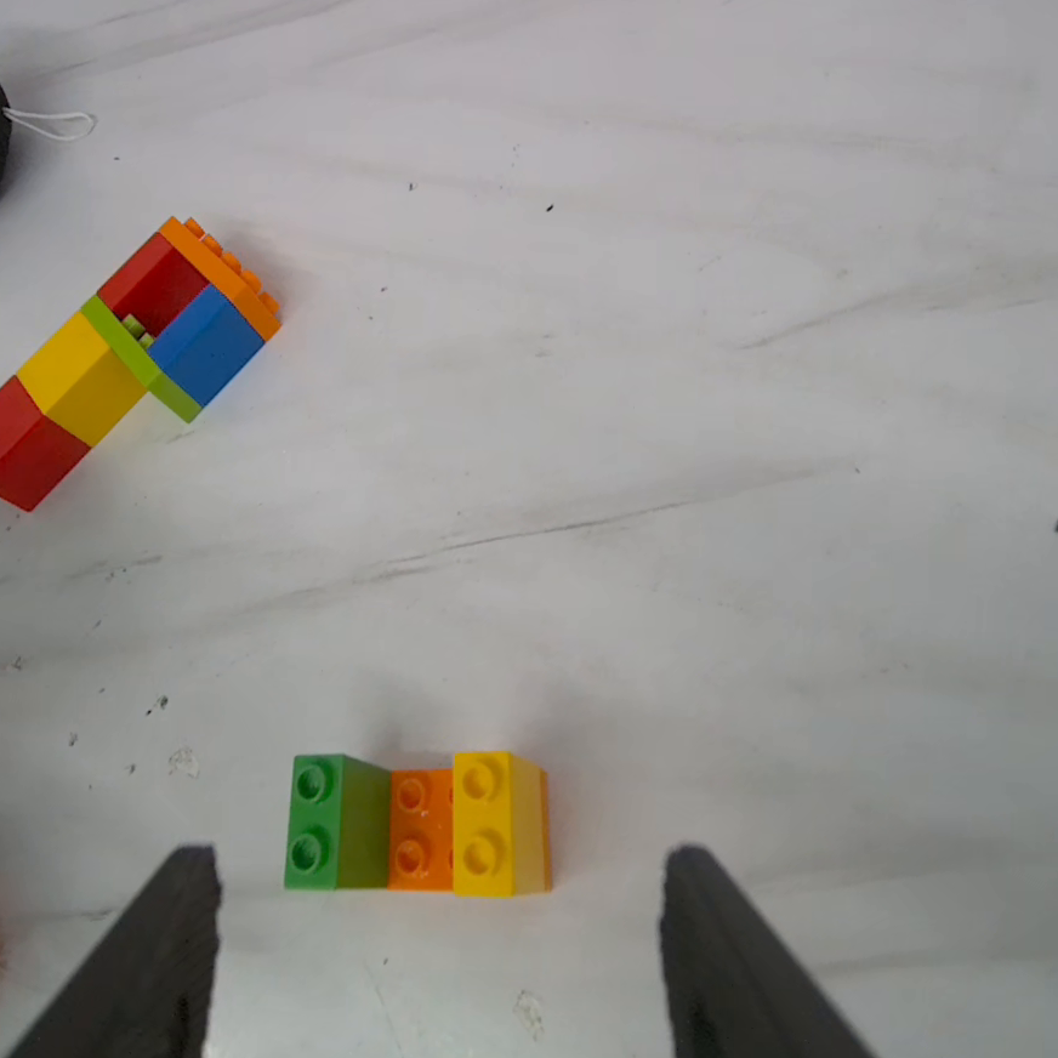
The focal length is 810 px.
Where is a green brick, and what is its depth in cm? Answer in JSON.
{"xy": [336, 835], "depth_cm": 21.0}
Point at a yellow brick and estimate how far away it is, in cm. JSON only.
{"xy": [499, 785], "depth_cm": 21.0}
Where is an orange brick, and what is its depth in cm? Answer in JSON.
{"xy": [417, 790], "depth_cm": 23.6}
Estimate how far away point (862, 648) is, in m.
0.24
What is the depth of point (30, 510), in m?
0.36
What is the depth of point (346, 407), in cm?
33.5
